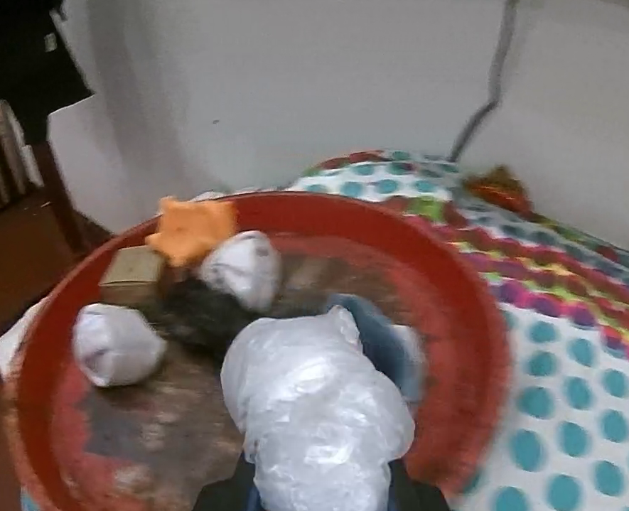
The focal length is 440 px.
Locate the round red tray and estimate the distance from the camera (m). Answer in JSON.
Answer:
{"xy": [469, 293], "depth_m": 0.283}

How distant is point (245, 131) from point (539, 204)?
480mm

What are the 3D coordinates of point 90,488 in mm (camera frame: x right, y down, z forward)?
(-132, 130, 202)

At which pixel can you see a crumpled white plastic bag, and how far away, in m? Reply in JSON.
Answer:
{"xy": [319, 407], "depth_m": 0.094}

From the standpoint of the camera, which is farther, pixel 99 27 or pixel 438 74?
pixel 99 27

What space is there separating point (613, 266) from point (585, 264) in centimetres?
3.4

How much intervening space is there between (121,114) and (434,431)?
1.06 meters

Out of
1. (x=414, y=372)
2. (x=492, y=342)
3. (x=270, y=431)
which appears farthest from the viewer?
(x=492, y=342)

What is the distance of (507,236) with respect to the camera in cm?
39.2

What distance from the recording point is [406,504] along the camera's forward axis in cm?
7.8

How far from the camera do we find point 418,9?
0.42 metres

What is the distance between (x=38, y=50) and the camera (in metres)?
0.69

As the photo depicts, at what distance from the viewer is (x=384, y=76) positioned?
491 millimetres

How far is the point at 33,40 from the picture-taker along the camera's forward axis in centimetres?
68.0

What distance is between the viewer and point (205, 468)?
21.6 centimetres

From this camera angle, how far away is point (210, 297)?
26.5cm

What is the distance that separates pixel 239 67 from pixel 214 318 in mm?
517

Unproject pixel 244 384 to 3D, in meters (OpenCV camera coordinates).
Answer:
(-0.018, 0.032, 0.106)

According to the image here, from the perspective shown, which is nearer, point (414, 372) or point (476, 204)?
point (414, 372)
